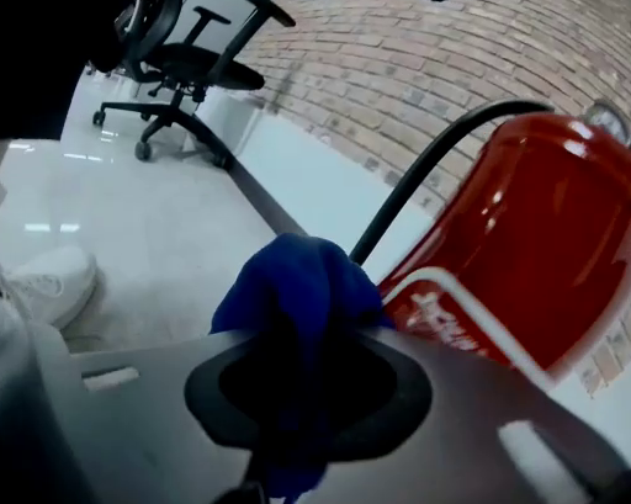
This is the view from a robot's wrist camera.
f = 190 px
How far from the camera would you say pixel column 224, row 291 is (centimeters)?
About 33.9 cm from the camera.
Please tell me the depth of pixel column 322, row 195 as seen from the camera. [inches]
Estimated at 20.9 in.
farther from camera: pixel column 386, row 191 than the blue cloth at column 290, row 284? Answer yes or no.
yes
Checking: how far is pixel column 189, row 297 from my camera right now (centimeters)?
Close to 28.1 cm.
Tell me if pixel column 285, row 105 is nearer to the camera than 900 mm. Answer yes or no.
yes
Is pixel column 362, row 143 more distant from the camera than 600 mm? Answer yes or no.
no
